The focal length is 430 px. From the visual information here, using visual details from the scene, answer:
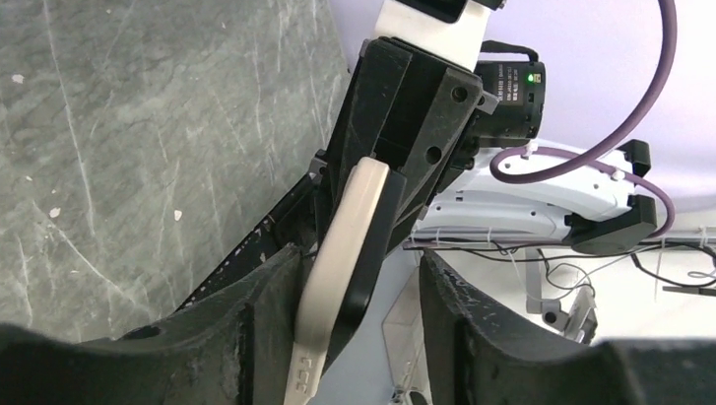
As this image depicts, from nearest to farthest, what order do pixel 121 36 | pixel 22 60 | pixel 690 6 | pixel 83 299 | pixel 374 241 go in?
1. pixel 374 241
2. pixel 22 60
3. pixel 83 299
4. pixel 121 36
5. pixel 690 6

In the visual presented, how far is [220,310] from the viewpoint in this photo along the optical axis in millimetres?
90

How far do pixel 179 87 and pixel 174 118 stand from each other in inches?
1.28

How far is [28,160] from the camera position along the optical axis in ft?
1.00

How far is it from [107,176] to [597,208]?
443 mm

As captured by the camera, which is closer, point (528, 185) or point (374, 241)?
point (374, 241)

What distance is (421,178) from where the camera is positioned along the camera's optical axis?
21.0 centimetres

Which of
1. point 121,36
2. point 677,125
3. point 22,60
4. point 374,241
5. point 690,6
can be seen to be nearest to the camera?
point 374,241

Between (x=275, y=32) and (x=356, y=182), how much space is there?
471mm

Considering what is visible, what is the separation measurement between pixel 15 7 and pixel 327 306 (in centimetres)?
32.6

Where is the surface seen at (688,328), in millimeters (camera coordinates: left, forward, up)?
(-686, 839, -261)

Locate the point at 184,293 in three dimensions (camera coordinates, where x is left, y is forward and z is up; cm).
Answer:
(16.7, 41.6, -8.7)

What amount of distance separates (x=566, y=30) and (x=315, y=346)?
0.66 m

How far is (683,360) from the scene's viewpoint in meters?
0.03

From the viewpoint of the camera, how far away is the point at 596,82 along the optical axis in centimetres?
64.7

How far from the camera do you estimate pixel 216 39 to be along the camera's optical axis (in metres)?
0.47

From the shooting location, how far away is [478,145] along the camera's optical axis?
326mm

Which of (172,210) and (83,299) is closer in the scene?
(83,299)

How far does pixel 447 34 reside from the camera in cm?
21.9

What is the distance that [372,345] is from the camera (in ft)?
2.54

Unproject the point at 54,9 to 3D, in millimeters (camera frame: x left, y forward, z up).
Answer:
(225, 324, 143)

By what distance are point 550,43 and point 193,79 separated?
1.707 ft
